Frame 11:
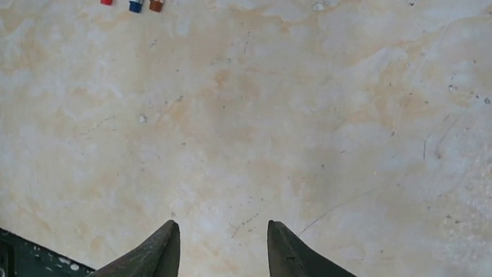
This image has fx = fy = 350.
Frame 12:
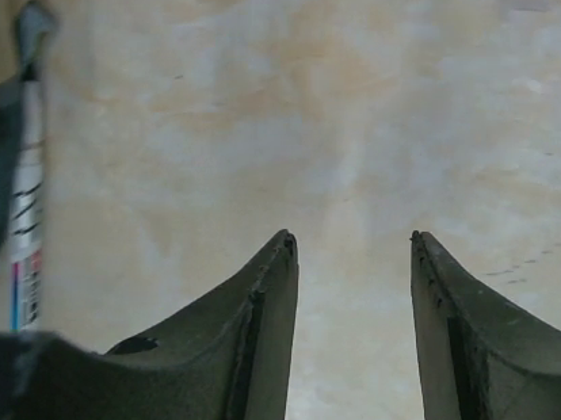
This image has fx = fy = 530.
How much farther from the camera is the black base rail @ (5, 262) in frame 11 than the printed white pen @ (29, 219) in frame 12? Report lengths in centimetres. 20.9 cm
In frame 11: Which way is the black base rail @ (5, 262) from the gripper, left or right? Left
